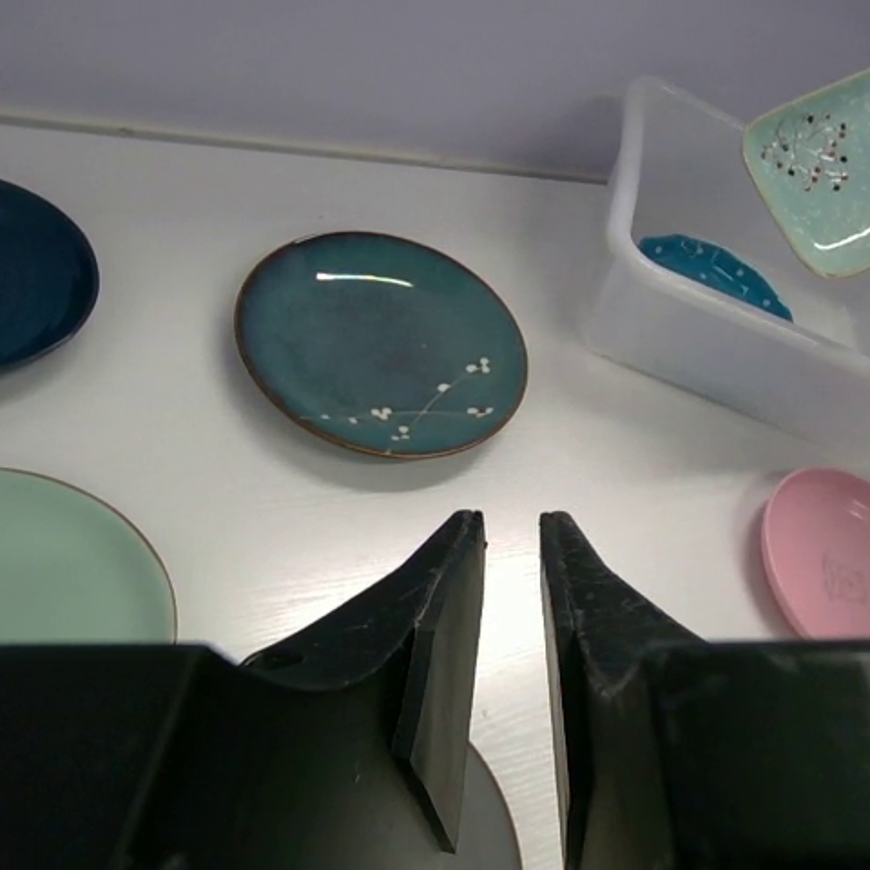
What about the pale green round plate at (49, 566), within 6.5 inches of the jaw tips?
no
